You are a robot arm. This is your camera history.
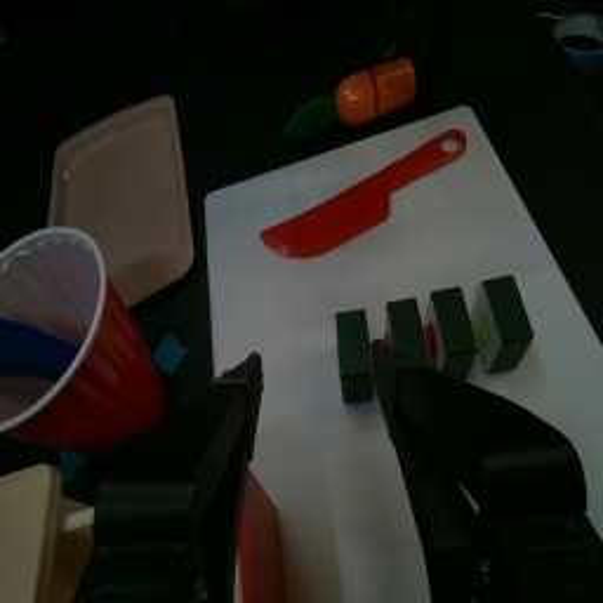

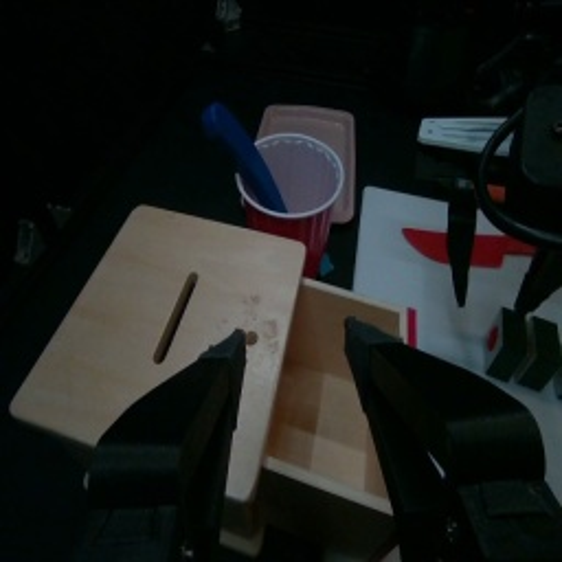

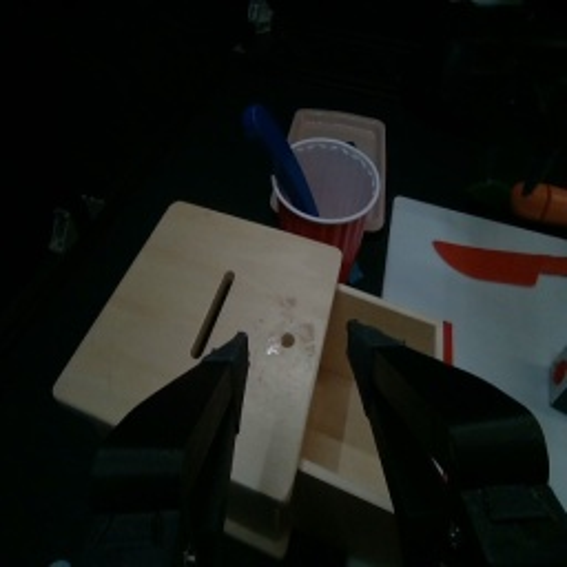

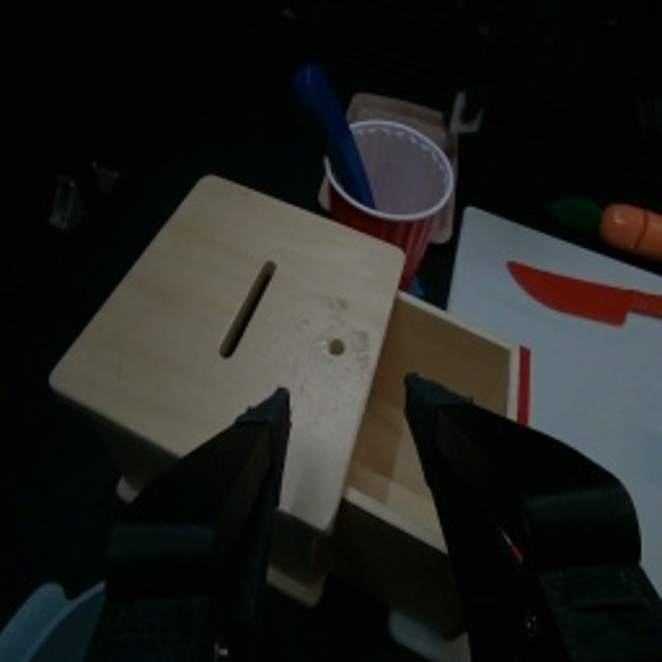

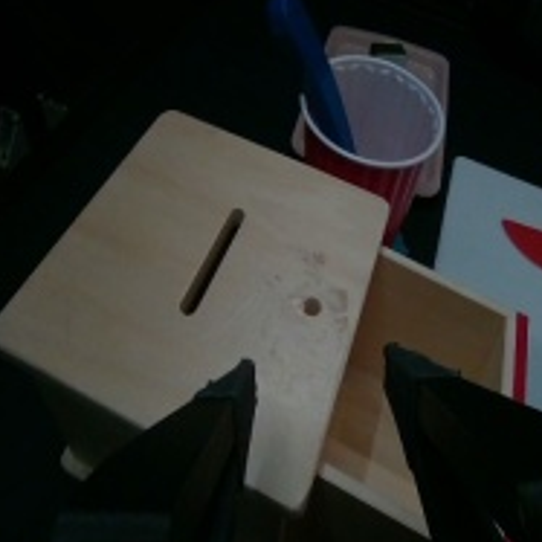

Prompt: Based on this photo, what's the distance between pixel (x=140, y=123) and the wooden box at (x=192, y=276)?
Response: 25.0 centimeters

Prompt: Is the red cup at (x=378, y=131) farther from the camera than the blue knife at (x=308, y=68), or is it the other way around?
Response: the red cup

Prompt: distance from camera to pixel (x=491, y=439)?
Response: 8.1 centimeters

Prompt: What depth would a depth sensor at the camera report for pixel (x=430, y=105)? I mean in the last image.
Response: 28.8 centimeters

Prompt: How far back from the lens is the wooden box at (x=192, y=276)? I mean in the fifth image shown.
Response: 20.4 centimeters

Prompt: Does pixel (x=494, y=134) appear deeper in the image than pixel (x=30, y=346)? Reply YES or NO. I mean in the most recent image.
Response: YES

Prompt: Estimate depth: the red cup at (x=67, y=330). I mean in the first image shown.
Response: 23.9 centimeters

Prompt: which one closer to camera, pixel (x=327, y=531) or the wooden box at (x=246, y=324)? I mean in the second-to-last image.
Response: pixel (x=327, y=531)

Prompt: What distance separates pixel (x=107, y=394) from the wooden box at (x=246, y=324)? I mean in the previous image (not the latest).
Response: 7.0 centimeters

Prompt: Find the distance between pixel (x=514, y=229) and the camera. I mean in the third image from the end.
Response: 39.8 centimeters

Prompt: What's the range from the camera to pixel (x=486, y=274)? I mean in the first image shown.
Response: 25.4 centimeters

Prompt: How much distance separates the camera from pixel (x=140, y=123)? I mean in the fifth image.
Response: 41.8 centimeters

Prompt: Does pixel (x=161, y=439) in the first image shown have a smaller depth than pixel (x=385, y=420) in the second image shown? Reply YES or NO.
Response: YES

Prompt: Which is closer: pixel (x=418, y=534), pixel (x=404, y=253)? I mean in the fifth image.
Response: pixel (x=418, y=534)

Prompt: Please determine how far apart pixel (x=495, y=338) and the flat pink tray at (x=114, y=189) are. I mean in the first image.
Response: 34.3 centimeters

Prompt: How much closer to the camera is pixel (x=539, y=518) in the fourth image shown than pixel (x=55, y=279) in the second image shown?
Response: 28.0 centimeters

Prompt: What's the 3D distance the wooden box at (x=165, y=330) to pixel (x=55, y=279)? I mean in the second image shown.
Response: 22.1 centimeters

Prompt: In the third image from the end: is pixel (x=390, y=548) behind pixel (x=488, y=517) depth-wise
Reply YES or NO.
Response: YES

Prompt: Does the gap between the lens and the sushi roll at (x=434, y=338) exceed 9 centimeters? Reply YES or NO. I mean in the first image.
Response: YES

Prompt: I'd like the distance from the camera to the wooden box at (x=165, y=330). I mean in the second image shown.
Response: 20.6 centimeters

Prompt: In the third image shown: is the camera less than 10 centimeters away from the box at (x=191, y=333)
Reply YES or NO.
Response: NO

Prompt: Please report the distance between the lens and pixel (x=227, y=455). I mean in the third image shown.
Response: 11.3 centimeters

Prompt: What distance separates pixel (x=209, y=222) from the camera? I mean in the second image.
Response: 25.0 centimeters

